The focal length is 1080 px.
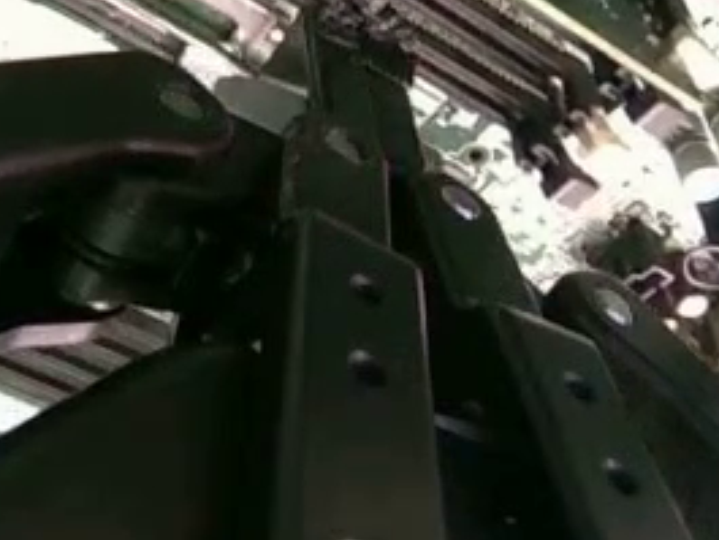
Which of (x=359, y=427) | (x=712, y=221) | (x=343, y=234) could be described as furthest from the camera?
(x=712, y=221)

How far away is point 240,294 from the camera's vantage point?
0.10 metres

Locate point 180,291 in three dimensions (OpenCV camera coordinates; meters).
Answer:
(-0.019, 0.002, 0.113)

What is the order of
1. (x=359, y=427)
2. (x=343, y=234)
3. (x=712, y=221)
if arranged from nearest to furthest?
(x=359, y=427) → (x=343, y=234) → (x=712, y=221)

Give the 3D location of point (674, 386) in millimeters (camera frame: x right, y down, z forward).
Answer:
(32, 12, 115)

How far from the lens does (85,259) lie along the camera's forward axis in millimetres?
104

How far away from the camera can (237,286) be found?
106mm

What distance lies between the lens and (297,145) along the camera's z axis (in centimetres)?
11.8

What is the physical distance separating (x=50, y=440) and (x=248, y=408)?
16mm

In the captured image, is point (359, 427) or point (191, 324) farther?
point (191, 324)

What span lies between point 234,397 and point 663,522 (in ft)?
0.11

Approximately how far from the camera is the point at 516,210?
21.5 cm

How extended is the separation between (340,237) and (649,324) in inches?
1.77

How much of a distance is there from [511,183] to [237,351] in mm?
129

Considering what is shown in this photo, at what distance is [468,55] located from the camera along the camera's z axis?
0.616ft

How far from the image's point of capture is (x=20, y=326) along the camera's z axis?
102 mm

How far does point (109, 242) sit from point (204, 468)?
1.36 inches

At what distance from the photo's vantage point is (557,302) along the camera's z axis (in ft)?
0.41

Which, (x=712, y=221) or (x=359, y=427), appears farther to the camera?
(x=712, y=221)

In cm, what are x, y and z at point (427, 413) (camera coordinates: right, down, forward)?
(0.5, 1.1, 8.5)

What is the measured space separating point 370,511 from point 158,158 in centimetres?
4.5

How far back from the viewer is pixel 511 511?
0.09 metres

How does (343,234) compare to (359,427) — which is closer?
(359,427)
